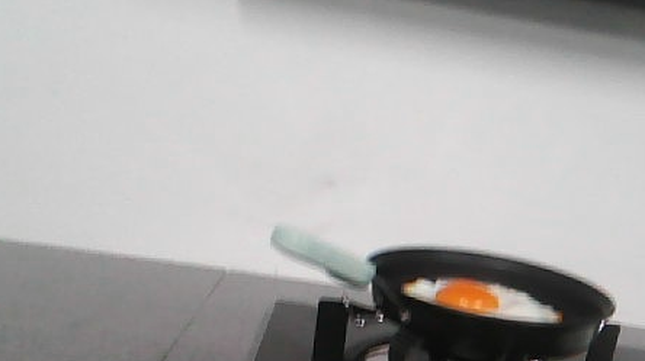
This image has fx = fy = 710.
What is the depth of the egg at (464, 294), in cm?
49.0
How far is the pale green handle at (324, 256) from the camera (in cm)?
40.4
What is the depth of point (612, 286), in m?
0.776
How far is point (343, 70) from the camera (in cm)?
69.3
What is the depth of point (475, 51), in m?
0.697
